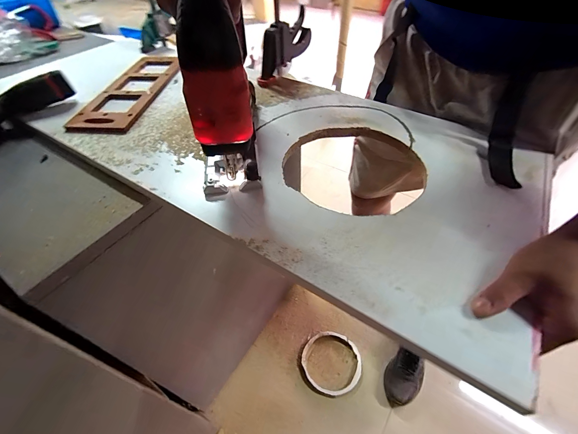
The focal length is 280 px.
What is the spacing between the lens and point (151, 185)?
1.259 ft

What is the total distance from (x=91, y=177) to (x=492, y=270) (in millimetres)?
534

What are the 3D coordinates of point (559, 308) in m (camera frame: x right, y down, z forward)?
(0.236, 0.080, 0.247)

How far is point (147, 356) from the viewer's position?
0.551 m

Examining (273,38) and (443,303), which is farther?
(273,38)

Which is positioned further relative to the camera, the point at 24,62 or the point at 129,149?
the point at 24,62

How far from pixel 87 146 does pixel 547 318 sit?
2.030 feet

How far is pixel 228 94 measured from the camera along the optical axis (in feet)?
0.955

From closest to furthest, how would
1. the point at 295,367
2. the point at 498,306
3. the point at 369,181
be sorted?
the point at 498,306 → the point at 369,181 → the point at 295,367

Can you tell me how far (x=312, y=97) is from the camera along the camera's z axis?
21.25 inches

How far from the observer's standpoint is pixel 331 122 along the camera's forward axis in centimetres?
48.6

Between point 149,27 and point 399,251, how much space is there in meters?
0.791

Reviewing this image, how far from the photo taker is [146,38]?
2.329 feet

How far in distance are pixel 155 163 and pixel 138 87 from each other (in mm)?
299

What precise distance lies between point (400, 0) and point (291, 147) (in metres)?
0.334

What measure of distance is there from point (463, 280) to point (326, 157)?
108.7 centimetres

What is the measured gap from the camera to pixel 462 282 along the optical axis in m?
0.284

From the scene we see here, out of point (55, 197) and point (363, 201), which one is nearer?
point (55, 197)

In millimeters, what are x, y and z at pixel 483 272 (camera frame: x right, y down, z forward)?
(197, 57, 288)

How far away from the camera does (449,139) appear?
1.479 ft

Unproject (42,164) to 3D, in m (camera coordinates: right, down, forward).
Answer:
(-0.394, -0.083, 0.452)

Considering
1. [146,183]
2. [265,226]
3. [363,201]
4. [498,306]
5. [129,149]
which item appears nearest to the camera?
[498,306]

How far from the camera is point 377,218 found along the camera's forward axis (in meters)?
0.340
